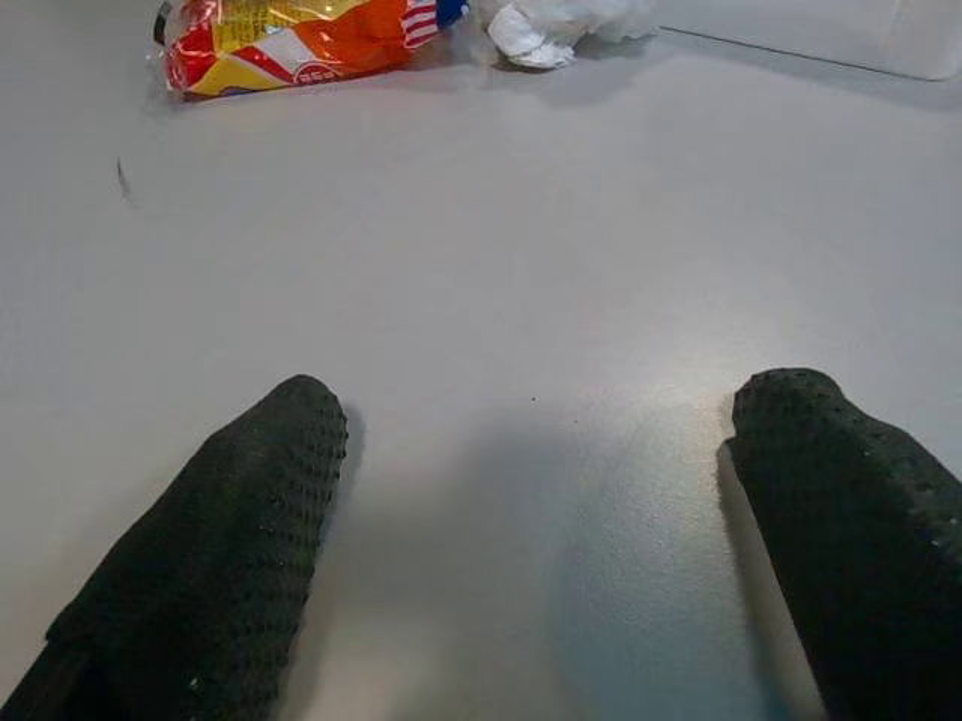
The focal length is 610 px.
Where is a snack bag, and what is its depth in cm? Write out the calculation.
Pixel: (286, 39)
Edge pixels: (161, 49), (418, 49)
Apparent size = 418 − 161 = 257 px
Physical size ≈ 9.4 cm
Depth = focal length × physical size / apparent size = 610 × 9.4 / 257 = 22.3 cm
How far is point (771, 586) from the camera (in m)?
0.089
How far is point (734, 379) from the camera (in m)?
0.114
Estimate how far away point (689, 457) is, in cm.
10.4
